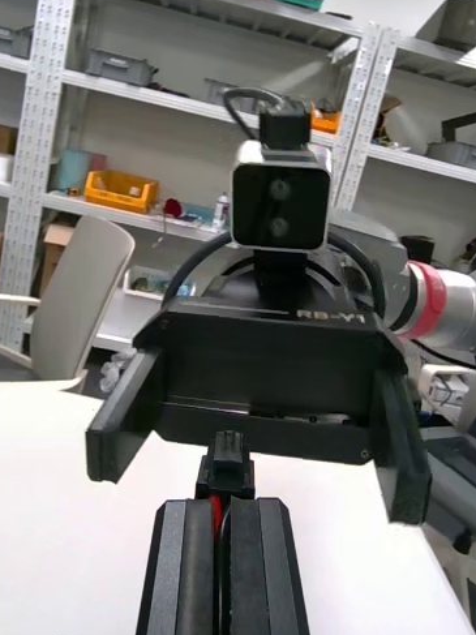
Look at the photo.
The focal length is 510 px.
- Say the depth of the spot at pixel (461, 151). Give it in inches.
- 92.2 inches
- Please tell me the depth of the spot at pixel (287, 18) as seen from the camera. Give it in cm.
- 213.7 centimeters
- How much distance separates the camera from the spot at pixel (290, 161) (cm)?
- 20.5 centimeters
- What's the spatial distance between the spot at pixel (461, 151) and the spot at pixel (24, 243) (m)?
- 2.082 meters
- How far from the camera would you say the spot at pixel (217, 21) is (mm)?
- 2476 millimeters
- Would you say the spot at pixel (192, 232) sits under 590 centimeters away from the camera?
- Yes
